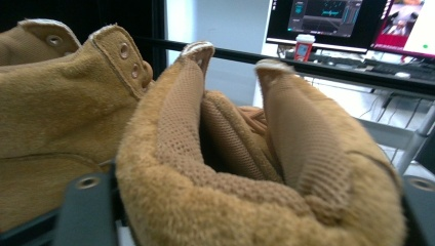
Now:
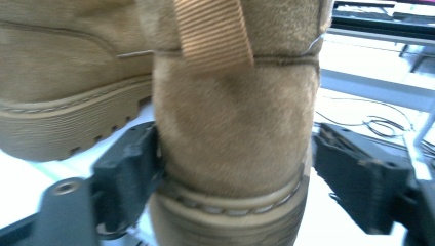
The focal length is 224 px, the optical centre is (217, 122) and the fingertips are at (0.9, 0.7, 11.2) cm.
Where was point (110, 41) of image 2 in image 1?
[90, 154]
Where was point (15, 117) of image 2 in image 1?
out of view
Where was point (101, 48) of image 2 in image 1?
[77, 163]
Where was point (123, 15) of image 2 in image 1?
[109, 122]
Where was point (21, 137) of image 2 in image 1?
out of view
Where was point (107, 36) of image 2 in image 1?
[87, 150]
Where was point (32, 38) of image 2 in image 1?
out of view
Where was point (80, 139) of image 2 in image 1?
out of view
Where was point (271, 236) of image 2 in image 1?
out of view
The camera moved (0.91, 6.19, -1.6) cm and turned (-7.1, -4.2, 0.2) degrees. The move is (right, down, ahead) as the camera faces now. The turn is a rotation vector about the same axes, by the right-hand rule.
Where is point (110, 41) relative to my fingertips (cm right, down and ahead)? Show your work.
Match in image 1: (90, 154)
Lens distortion: small
With the camera's turn undone = (90, 154) rotated by (7.1, 4.2, -0.2) degrees = (112, 126)
Shift in y = 126 − 41 = 85 px
Pixels from centre = 126 − 122 = 4 px
Depth = (focal length × move down − pixels from centre × move ahead) / shift = (224 × 6.19 − 4 × (-1.6)) / 85 = (1386.56 − (-6.4)) / 85 = 1392.96 / 85 = 16.4 cm
Right of the camera = (x − centre x) × depth / focal length = (110 − 217) × 16.4 / 224 = -7.8 cm
Down from the camera = (y − centre y) × depth / focal length = (41 − 122) × 16.4 / 224 = -5.9 cm
Offset = (right, down, depth) − fingertips = (-7.8, -5.9, 16.4) − (0.9, 0.7, 11.2) = (-8.7, -6.6, 5.2) cm
If I closed now, would that point be between the fingertips? no
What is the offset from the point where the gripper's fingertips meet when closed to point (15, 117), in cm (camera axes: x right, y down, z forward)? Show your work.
Match in image 1: out of view, so can't triangulate
Depth ≈ 14.8 cm
Right of the camera = (x − centre x) × depth / focal length = (15 − 217) × 14.8 / 224 = -13.3 cm
Down from the camera = (y − centre y) × depth / focal length = (117 − 122) × 14.8 / 224 = -0.3 cm
Offset = (right, down, depth) − fingertips = (-13.3, -0.3, 14.8) − (0.9, 0.7, 11.2) = (-14.2, -1.0, 3.6) cm
If I closed now, would that point be between the fingertips? no
